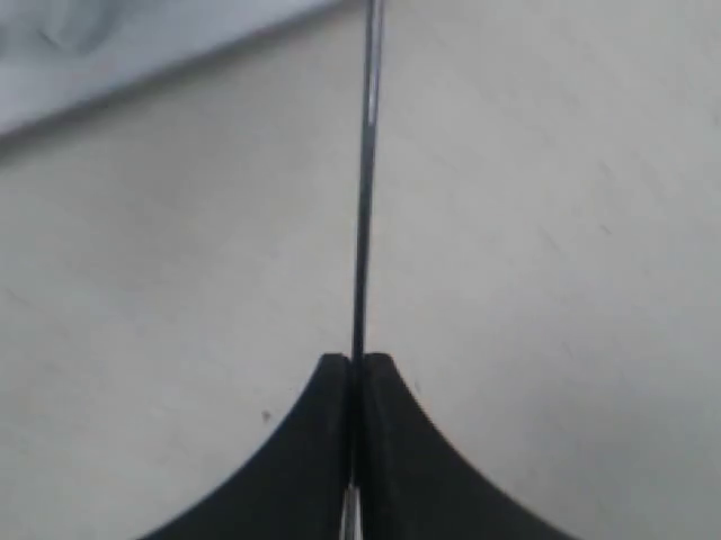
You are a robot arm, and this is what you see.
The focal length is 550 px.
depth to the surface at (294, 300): 0.24 m
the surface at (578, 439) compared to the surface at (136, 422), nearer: the surface at (136, 422)
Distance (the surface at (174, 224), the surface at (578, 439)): 0.23 m
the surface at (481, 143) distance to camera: 0.25 m
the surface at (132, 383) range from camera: 0.23 m
